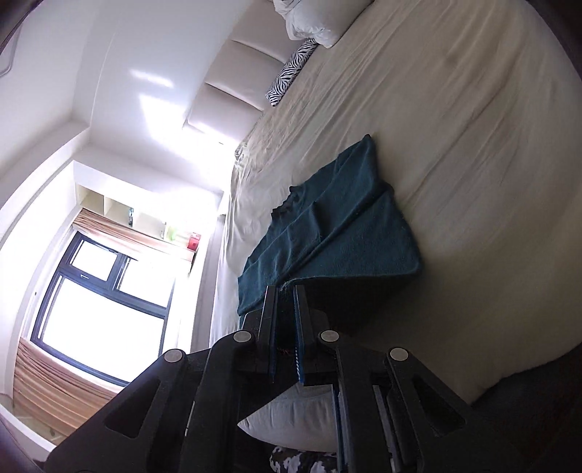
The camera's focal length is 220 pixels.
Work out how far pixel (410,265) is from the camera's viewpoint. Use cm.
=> 21.7cm
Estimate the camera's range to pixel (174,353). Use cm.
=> 6.3cm
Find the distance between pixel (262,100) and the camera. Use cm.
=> 147.7cm
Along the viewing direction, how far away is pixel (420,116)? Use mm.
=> 257mm
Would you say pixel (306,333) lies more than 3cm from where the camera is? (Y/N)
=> Y
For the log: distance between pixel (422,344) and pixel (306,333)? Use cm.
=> 16.8cm
